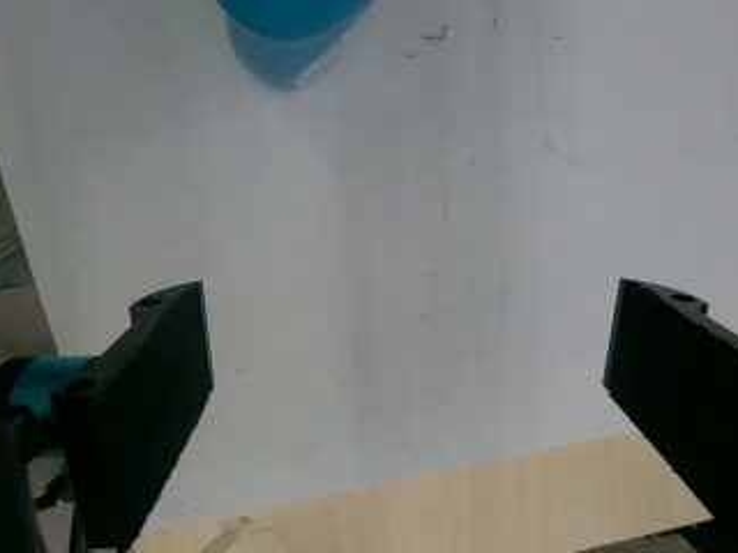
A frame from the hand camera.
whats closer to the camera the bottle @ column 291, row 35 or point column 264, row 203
the bottle @ column 291, row 35
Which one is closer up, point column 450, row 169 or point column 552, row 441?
point column 450, row 169
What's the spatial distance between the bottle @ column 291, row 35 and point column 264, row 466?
approximately 11.1 in
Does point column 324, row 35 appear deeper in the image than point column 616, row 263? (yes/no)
no
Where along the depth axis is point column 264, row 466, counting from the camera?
approximately 13.1 in
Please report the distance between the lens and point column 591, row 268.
approximately 13.2 in
